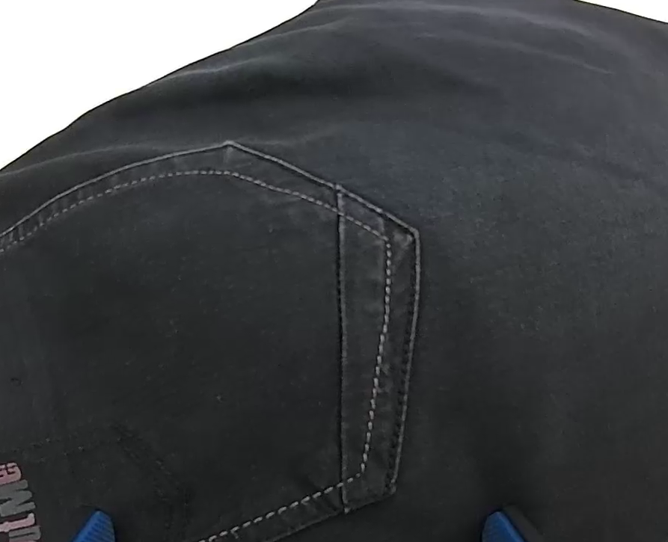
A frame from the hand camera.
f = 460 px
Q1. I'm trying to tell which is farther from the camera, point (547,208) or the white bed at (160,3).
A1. the white bed at (160,3)

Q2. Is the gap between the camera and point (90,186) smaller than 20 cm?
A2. yes

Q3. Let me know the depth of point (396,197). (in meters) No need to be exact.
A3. approx. 0.14 m

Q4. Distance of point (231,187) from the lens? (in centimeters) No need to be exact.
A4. approx. 14 cm

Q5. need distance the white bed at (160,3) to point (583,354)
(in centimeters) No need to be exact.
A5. approx. 30 cm

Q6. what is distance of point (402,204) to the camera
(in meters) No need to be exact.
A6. approx. 0.14 m

